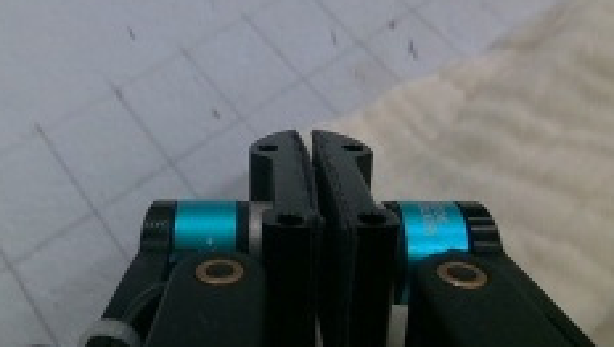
From where the picture was taken, the point at (x=64, y=274) is about 112 mm away.
The offset in depth of the point at (x=210, y=123) relative to the point at (x=464, y=321) is 68 mm.
By my estimate, the point at (x=422, y=99) is 146 mm from the camera.
Along the camera's viewing axis, the point at (x=250, y=242) is 82 mm out.
In camera coordinates, the point at (x=541, y=70) has a depth of 141 mm.
Relative to the camera, the point at (x=448, y=27) sits at a depth of 158 mm.
